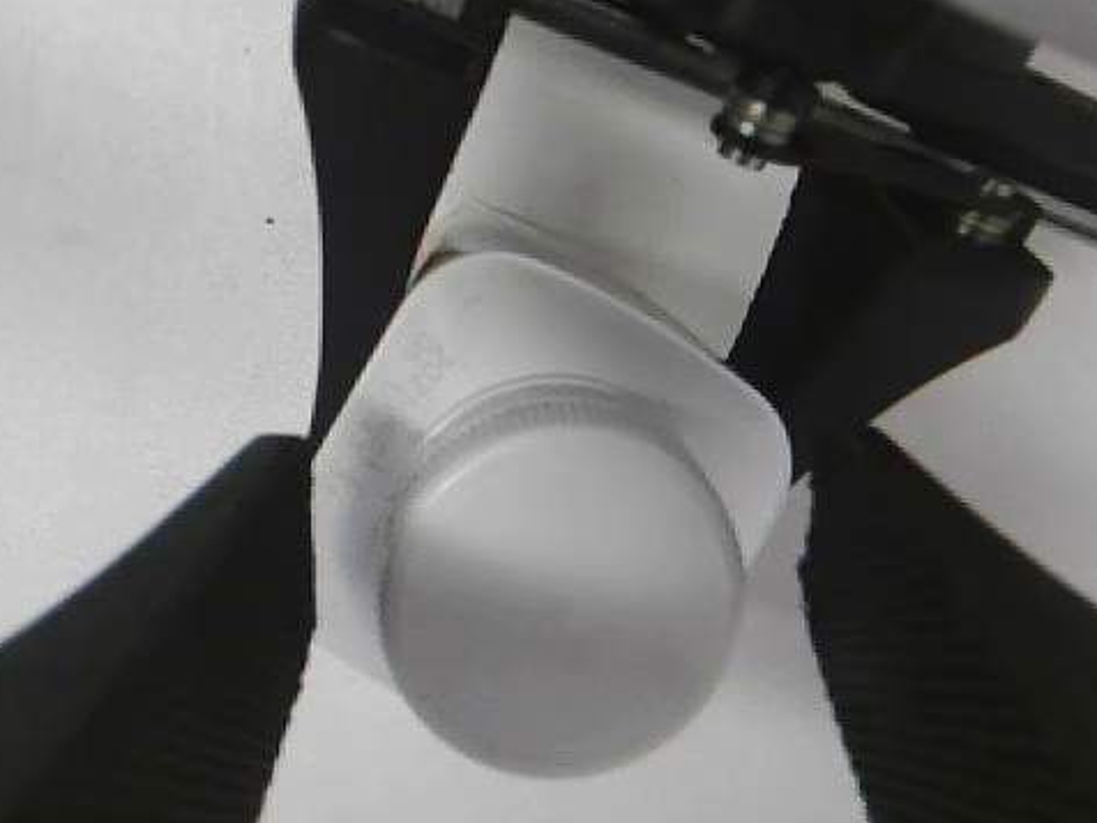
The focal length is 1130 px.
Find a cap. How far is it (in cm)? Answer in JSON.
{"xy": [563, 577], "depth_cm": 10.8}
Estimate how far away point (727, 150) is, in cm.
12.0
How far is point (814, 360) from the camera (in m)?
0.144
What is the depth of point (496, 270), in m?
0.127
